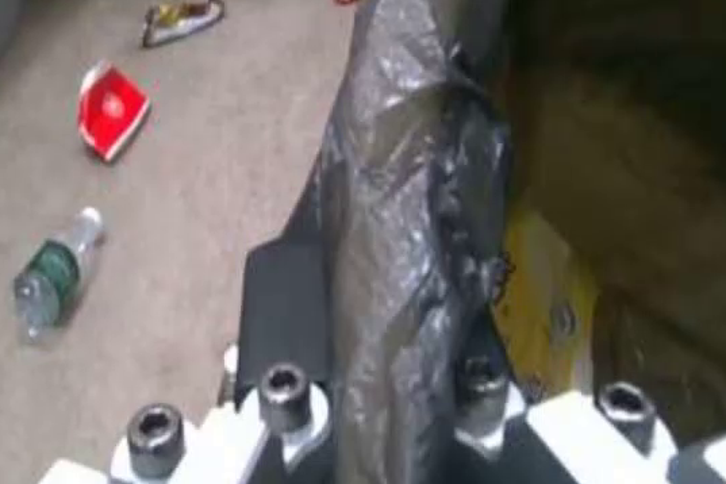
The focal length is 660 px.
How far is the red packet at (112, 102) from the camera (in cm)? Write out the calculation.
Real size ≈ 11.5 cm
Edges: (83, 135), (132, 81)
Size in pixels = √((132 − 83)² + (135 − 81)²) = 73 px
Depth = focal length × real size / size in pixels = 660 × 11.5 / 73 = 104.0 cm
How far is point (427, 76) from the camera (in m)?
0.117
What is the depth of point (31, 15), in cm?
143.4
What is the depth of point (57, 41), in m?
1.330
